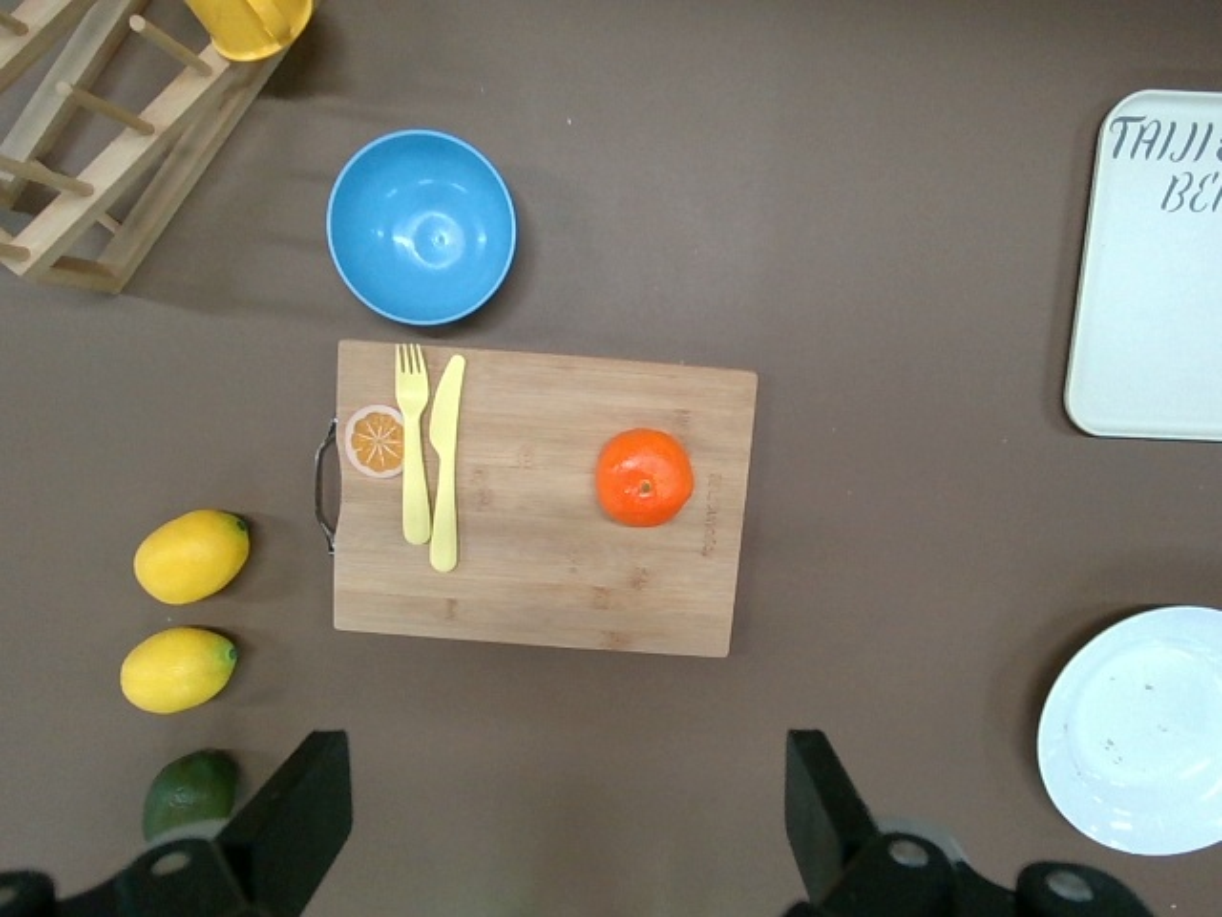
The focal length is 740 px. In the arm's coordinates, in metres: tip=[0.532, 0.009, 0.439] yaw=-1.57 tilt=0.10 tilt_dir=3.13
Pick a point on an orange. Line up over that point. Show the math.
Orange: pixel (642, 472)
Going straight down, the gripper lands at: (604, 452)
Offset right in the image ≈ 0.029 m
Offset up in the image ≈ -0.011 m
Image right, in the arm's axes = (cos(yaw), sin(yaw)) = (cos(-1.57), sin(-1.57)) = (0.001, -1.000)
Image up, in the arm's axes = (-sin(yaw), cos(yaw)) = (1.000, 0.001)
Move = offset right × image right + offset up × image up = 0.029 × (0.001, -1.000) + (-0.011) × (1.000, 0.001) = (-0.011, -0.029) m
Target = tip + move = (0.532, 0.009) + (-0.011, -0.029) = (0.521, -0.020) m
Length of the move = √((-0.011)² + (-0.029)²) = 0.031 m
Lined up before the move (within 0.02 m)? 0.031 ≥ 0.02, so no
